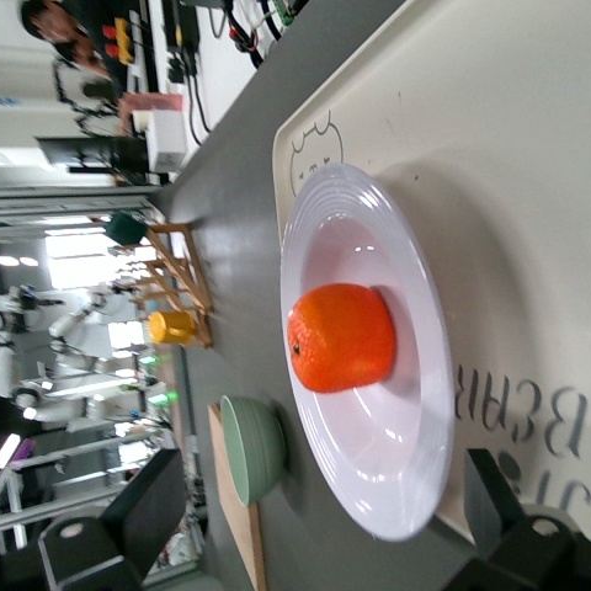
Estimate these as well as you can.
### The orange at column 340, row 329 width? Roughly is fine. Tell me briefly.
roughly 6 cm

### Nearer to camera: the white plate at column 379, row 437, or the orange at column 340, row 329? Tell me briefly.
The orange is the nearer one.

